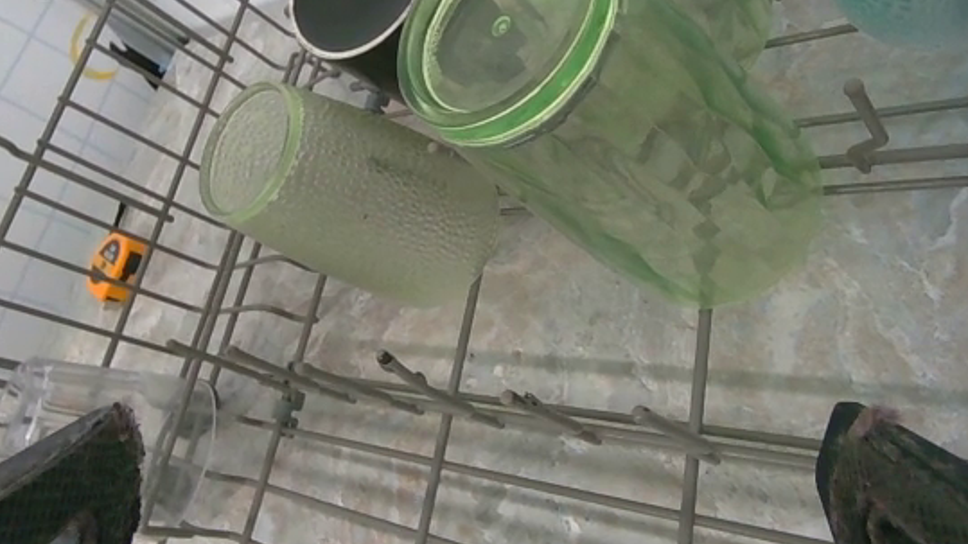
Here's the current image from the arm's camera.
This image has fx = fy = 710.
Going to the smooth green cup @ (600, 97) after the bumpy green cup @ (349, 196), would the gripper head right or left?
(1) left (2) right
2
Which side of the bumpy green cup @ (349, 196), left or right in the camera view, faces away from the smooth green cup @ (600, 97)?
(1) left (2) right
1
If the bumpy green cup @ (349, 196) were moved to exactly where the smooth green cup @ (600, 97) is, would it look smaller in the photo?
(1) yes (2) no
2
